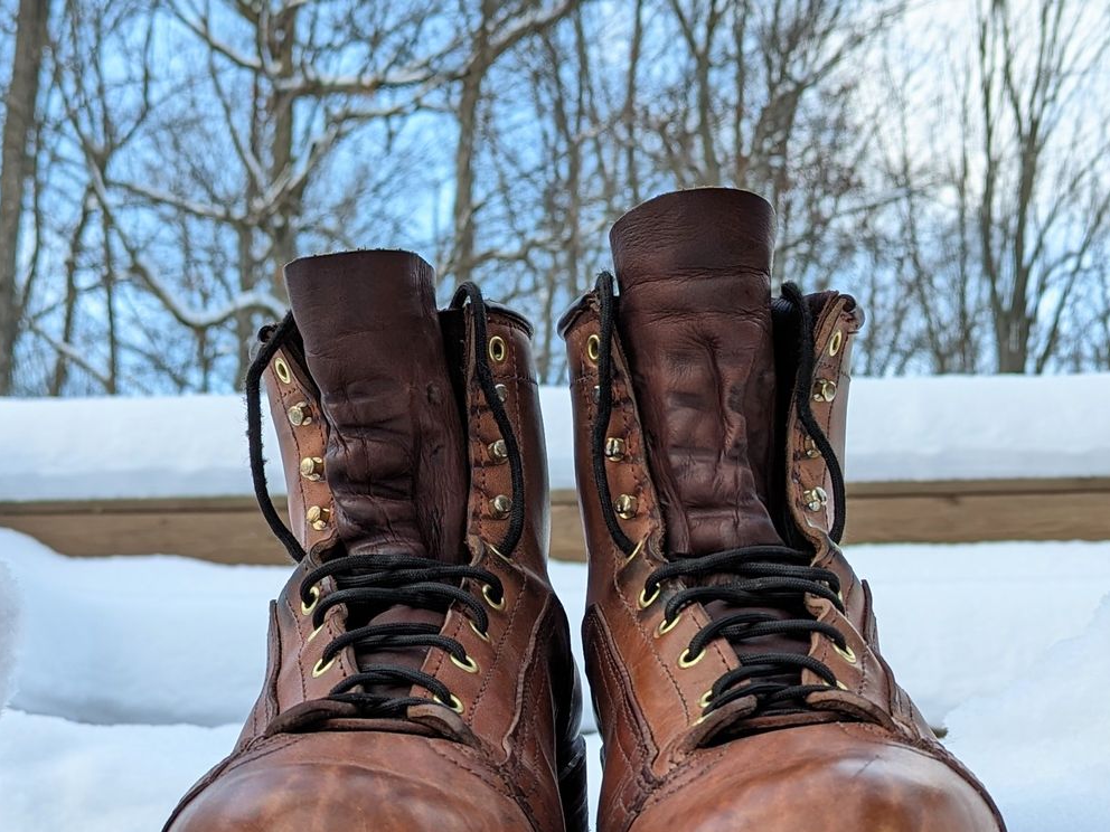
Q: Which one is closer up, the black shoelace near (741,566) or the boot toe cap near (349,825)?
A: the boot toe cap
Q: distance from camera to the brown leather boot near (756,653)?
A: 19.7 inches
